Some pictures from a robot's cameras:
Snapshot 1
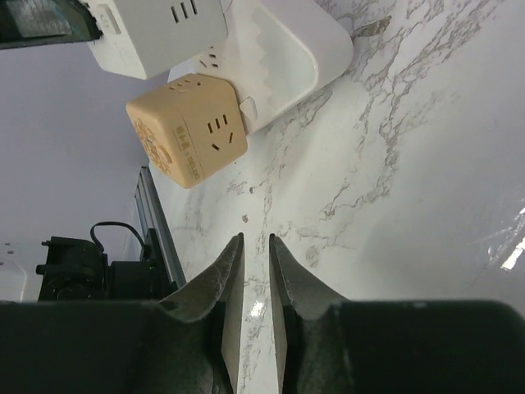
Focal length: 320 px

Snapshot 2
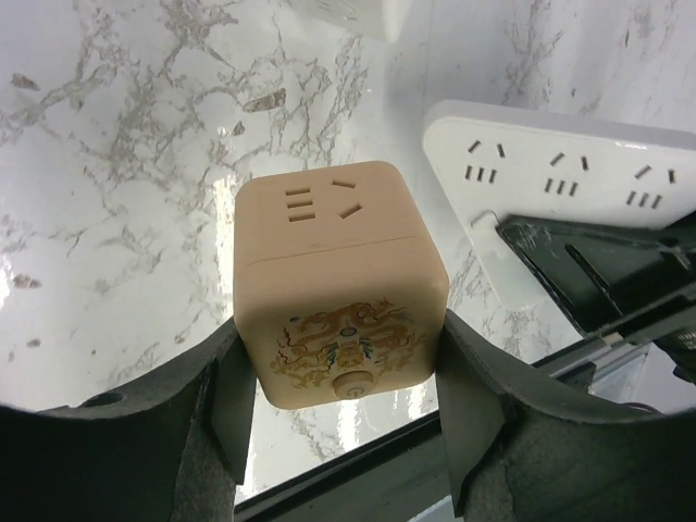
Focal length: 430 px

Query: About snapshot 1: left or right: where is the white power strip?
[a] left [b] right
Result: a
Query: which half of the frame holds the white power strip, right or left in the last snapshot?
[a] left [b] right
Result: b
